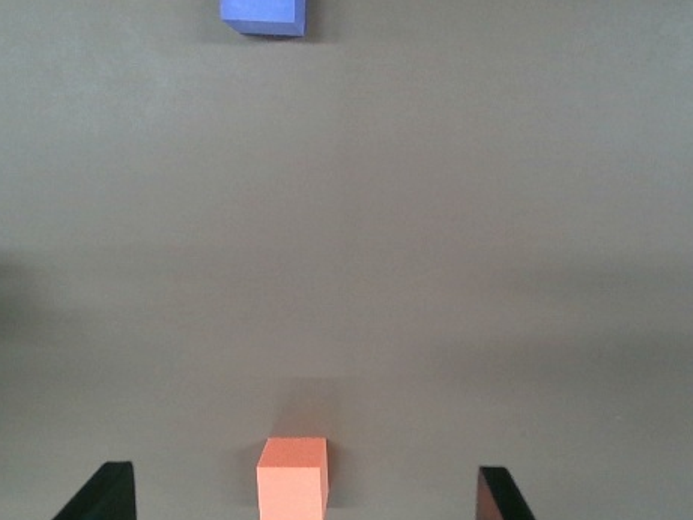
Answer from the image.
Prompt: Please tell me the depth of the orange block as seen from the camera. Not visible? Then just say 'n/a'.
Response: 0.544m

